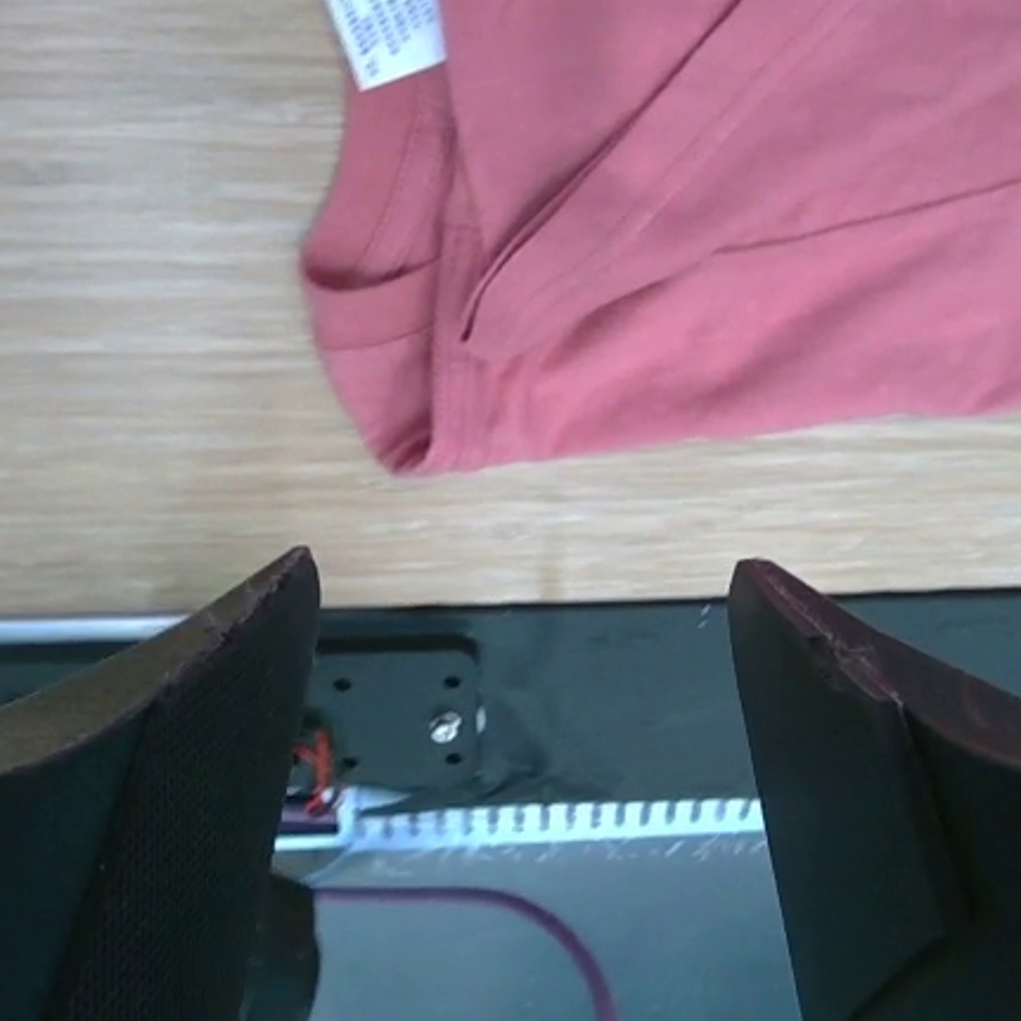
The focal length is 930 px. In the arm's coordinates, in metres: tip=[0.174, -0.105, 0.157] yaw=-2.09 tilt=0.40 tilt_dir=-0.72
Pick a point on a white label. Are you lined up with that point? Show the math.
White label: pixel (384, 8)
Spot straight below the gripper: (493, 297)
Error right in the picture: about -0.027 m
Error up in the picture: about 0.077 m
Picture right, in the arm's axes = (cos(yaw), sin(yaw)) = (cos(-2.09), sin(-2.09)) = (-0.496, -0.868)
Picture up, in the arm's axes = (-sin(yaw), cos(yaw)) = (0.868, -0.496)
Move = error right * picture right + error up * picture up = -0.027 * (-0.496, -0.868) + 0.077 * (0.868, -0.496) = (0.080, -0.015) m
New position = tip + move = (0.174, -0.105) + (0.080, -0.015) = (0.254, -0.120) m
Distance to move = sqrt(0.080^2 + (-0.015)^2) = 0.081 m
Lined up (within 0.02 m)? 0.081 >= 0.02, so no
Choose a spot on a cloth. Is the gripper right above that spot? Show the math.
Cloth: pixel (763, 157)
Spot straight below the gripper: (493, 297)
Error right in the picture: about 0.079 m
Error up in the picture: about 0.038 m
Picture right, in the arm's axes = (cos(yaw), sin(yaw)) = (cos(-2.09), sin(-2.09)) = (-0.496, -0.868)
Picture up, in the arm's axes = (-sin(yaw), cos(yaw)) = (0.868, -0.496)
Move = error right * picture right + error up * picture up = 0.079 * (-0.496, -0.868) + 0.038 * (0.868, -0.496) = (-0.006, -0.087) m
New position = tip + move = (0.174, -0.105) + (-0.006, -0.087) = (0.168, -0.192) m
Distance to move = sqrt((-0.006)^2 + (-0.087)^2) = 0.087 m
Lined up (within 0.02 m)? 0.087 >= 0.02, so no
